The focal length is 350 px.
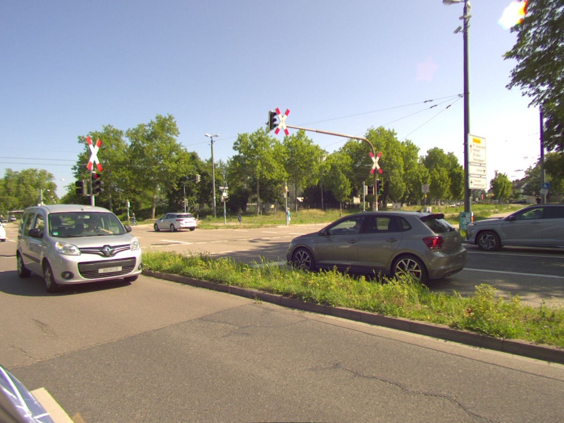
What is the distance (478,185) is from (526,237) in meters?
6.46

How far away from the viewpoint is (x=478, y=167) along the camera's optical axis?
56.2 feet

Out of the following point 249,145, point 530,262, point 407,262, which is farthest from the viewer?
point 249,145

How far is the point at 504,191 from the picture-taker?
236ft

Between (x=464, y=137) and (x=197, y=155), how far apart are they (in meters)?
46.5

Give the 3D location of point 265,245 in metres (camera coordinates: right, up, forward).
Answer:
(-0.69, -1.40, 15.16)

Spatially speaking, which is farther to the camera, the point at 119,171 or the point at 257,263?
the point at 119,171

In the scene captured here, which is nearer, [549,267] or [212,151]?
[549,267]

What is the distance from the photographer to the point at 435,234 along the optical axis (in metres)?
6.19

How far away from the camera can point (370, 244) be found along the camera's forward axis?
6.93 m

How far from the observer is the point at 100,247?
7.99 metres

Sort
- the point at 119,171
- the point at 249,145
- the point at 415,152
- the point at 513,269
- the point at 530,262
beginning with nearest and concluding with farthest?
the point at 513,269, the point at 530,262, the point at 119,171, the point at 249,145, the point at 415,152

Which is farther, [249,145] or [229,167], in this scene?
[229,167]

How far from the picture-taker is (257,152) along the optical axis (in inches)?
1998

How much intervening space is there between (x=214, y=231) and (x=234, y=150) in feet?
95.7

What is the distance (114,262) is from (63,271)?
3.27 ft

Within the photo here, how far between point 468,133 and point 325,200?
2354 inches

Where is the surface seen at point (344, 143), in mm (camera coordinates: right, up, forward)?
(13167, 13948, 73895)

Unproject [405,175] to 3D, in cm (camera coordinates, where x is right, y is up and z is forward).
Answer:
(2400, 686, 6758)

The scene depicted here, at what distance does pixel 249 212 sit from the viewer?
2446 inches

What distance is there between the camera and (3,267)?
10755mm

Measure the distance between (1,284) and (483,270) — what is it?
35.2 ft

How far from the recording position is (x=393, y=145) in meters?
65.2
